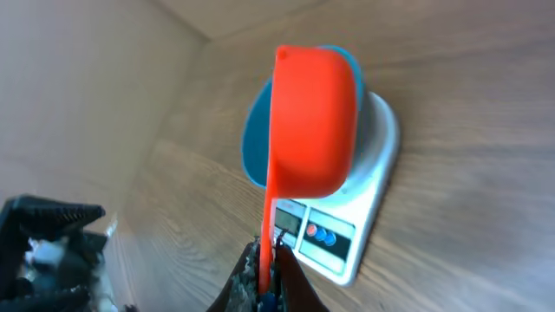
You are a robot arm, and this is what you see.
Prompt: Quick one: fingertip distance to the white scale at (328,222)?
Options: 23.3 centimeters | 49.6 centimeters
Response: 23.3 centimeters

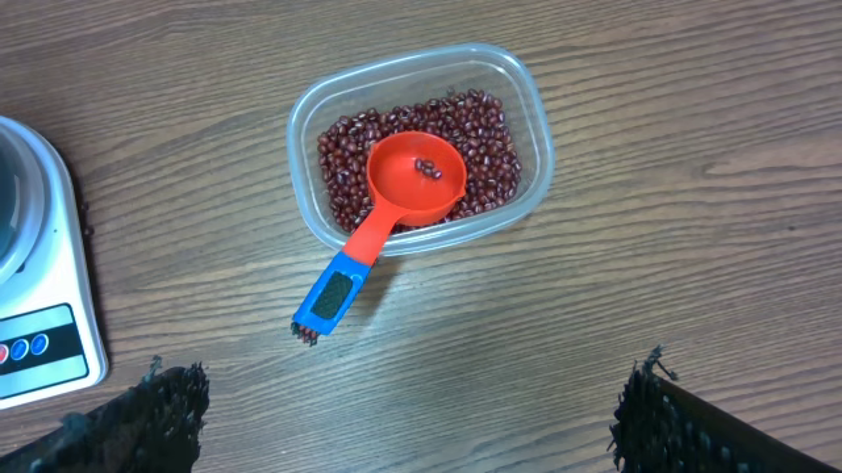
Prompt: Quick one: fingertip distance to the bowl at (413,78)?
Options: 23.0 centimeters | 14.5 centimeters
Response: 23.0 centimeters

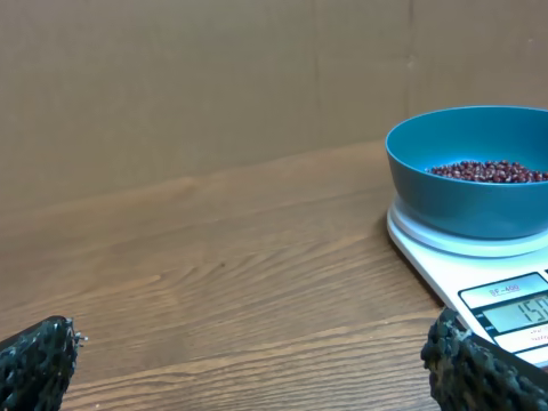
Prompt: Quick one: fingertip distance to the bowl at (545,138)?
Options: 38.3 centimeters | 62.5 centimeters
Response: 38.3 centimeters

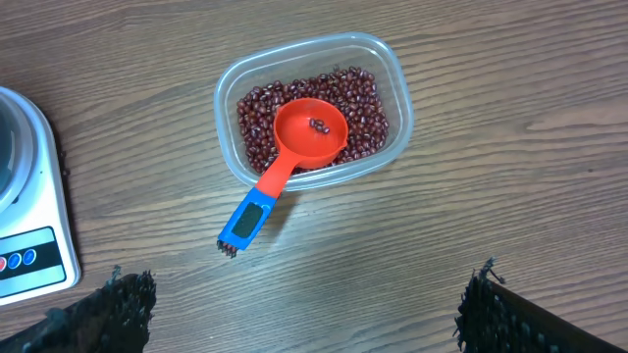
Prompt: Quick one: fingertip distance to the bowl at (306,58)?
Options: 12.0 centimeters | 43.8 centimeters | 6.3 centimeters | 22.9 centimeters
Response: 22.9 centimeters

